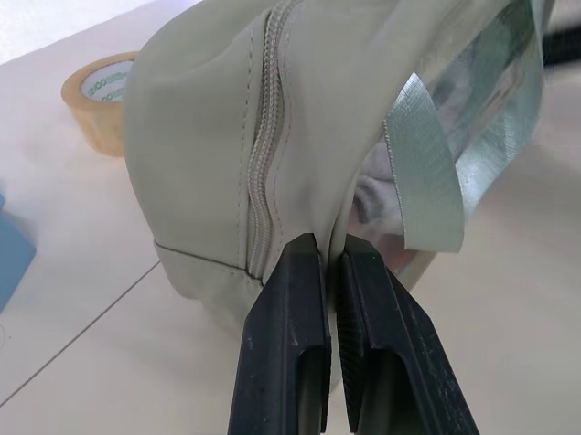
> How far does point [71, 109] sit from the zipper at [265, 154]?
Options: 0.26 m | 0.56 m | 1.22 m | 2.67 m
0.26 m
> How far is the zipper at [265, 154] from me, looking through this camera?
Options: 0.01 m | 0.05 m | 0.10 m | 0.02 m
0.10 m
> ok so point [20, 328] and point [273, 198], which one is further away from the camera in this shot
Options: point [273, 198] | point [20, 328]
point [20, 328]
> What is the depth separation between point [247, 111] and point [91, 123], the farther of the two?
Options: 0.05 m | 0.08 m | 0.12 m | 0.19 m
0.19 m
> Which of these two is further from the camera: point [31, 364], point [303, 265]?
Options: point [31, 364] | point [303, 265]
point [31, 364]
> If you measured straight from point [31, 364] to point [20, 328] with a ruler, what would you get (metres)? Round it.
0.03 m
